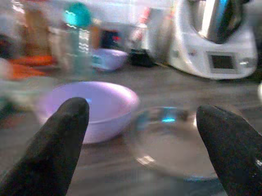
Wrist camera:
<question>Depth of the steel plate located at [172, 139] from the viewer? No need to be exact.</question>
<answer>271 mm</answer>
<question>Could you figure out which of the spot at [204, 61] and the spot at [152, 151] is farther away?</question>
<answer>the spot at [204, 61]</answer>
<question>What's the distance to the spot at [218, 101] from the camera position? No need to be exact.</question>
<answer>431 mm</answer>
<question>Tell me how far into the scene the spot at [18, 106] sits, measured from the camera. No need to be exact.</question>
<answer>329 mm</answer>
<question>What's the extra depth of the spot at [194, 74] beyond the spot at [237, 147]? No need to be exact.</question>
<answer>515 mm</answer>
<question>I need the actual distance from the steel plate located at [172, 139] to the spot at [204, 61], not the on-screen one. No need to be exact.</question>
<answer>399 mm</answer>
